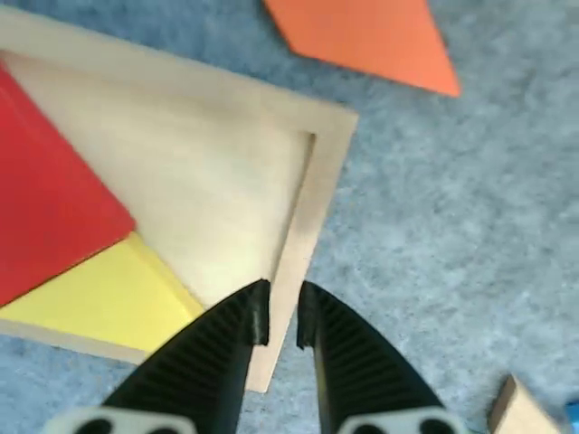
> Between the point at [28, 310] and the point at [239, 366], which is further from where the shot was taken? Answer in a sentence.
Between the point at [28, 310] and the point at [239, 366], the one that lies farther from the camera is the point at [28, 310].
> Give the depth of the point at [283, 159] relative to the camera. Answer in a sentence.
Judging by eye, the point at [283, 159] is 5 inches from the camera.
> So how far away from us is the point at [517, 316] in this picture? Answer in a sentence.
The point at [517, 316] is at a depth of 6 inches.
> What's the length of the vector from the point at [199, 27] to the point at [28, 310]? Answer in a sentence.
The point at [199, 27] and the point at [28, 310] sit about 5 inches from each other.
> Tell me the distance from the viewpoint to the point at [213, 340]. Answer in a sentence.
From the lens, the point at [213, 340] is about 4 inches away.
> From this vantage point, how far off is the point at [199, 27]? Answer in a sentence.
From the viewpoint of this photo, the point at [199, 27] is 5 inches away.
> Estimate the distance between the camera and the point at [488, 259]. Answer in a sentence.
The depth of the point at [488, 259] is 6 inches.
